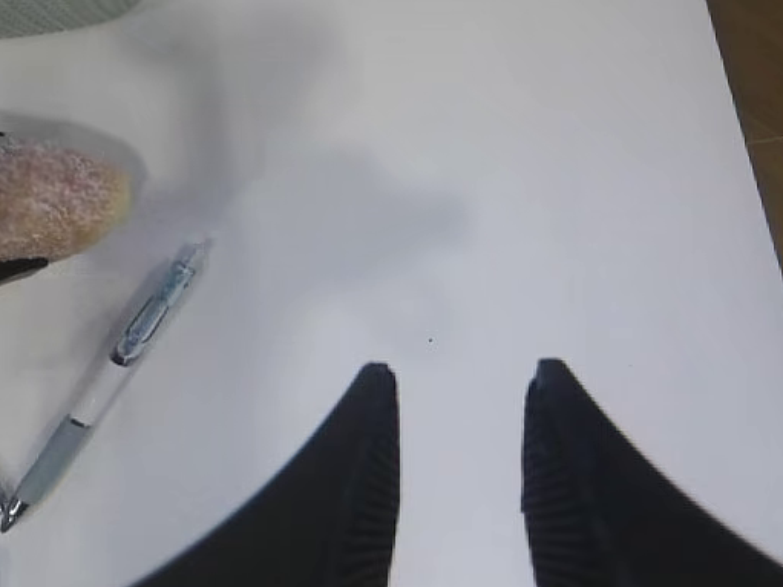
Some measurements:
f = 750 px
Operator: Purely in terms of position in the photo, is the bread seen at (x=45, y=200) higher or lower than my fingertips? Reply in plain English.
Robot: In the photo, the bread seen at (x=45, y=200) appears higher than the fingertips.
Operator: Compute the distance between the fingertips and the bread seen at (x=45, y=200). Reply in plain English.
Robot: About 26.9 centimeters.
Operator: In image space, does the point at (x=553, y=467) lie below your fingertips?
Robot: Yes.
